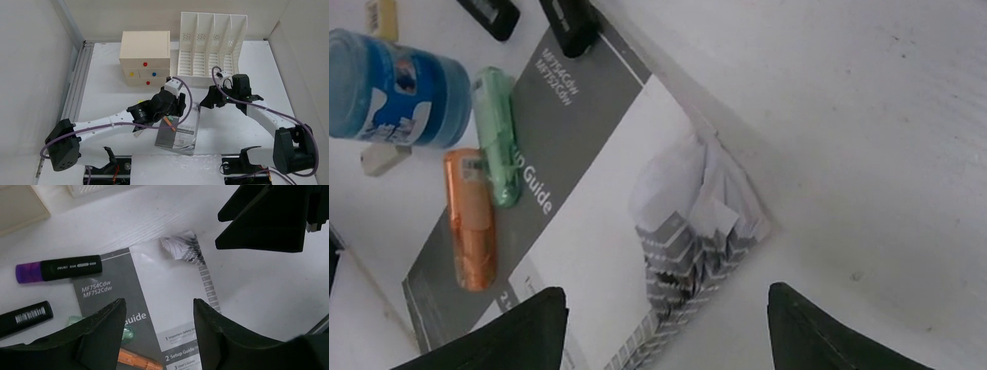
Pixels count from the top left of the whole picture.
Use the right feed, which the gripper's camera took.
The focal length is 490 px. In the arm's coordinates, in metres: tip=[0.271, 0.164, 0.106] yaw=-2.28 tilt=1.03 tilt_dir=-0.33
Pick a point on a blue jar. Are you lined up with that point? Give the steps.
Blue jar: at (390, 86)
Where the gripper would land if lowered straight down: (770, 280)
Gap right in the image ≈ -0.212 m
Gap up in the image ≈ 0.113 m
Image right, in the arm's axes = (cos(yaw), sin(yaw)) = (cos(-2.28), sin(-2.28)) = (-0.651, -0.759)
Image up, in the arm's axes = (-sin(yaw), cos(yaw)) = (0.759, -0.651)
Move = gap right × image right + gap up × image up = -0.212 × (-0.651, -0.759) + 0.113 × (0.759, -0.651) = (0.224, 0.087) m
Target = tip + move = (0.271, 0.164) + (0.224, 0.087) = (0.495, 0.251) m
Length of the move = √(0.224² + 0.087²) = 0.240 m
Lined up (within 0.02 m)? 0.240 ≥ 0.02, so no
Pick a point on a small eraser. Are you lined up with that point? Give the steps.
Small eraser: at (378, 15)
Where the gripper would land if lowered straight down: (770, 280)
Gap right in the image ≈ -0.304 m
Gap up in the image ≈ 0.198 m
Image right, in the arm's axes = (cos(yaw), sin(yaw)) = (cos(-2.28), sin(-2.28)) = (-0.651, -0.759)
Image up, in the arm's axes = (-sin(yaw), cos(yaw)) = (0.759, -0.651)
Move = gap right × image right + gap up × image up = -0.304 × (-0.651, -0.759) + 0.198 × (0.759, -0.651) = (0.348, 0.102) m
Target = tip + move = (0.271, 0.164) + (0.348, 0.102) = (0.619, 0.266) m
Length of the move = √(0.348² + 0.102²) = 0.363 m
Lined up (within 0.02 m)? 0.363 ≥ 0.02, so no
